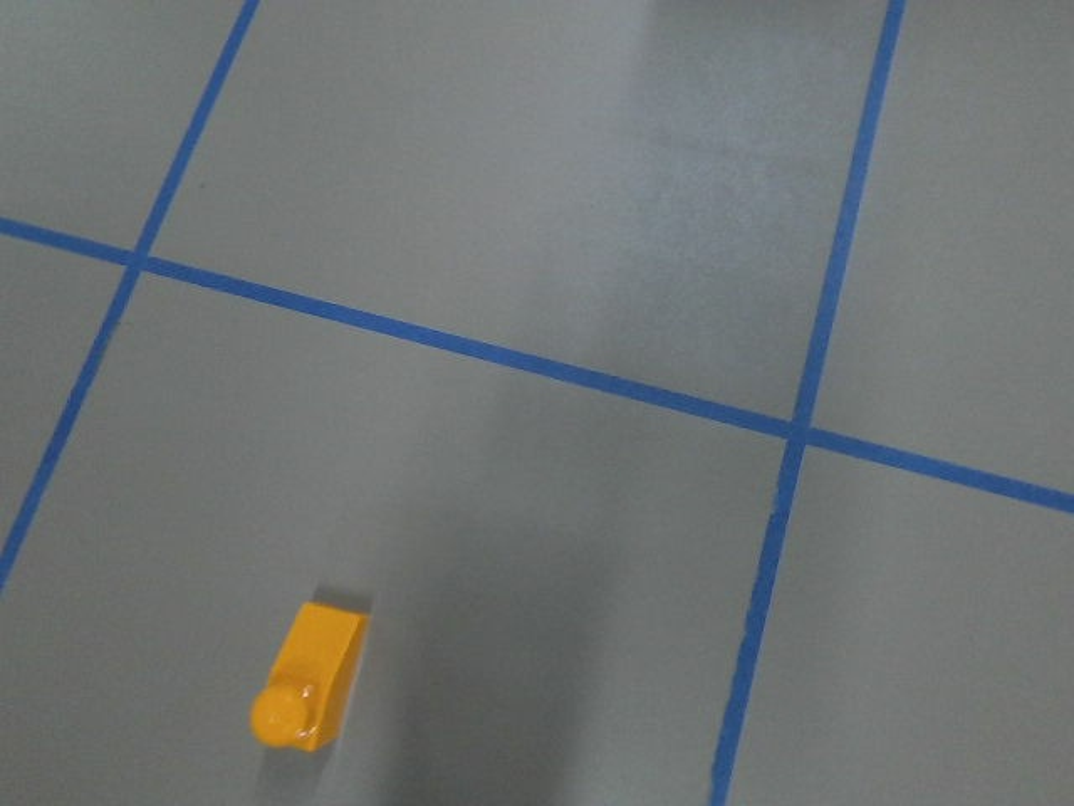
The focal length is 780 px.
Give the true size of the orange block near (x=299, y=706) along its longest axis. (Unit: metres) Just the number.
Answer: 0.068
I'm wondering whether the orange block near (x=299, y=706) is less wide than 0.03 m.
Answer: No
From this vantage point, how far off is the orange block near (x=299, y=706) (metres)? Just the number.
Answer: 0.353
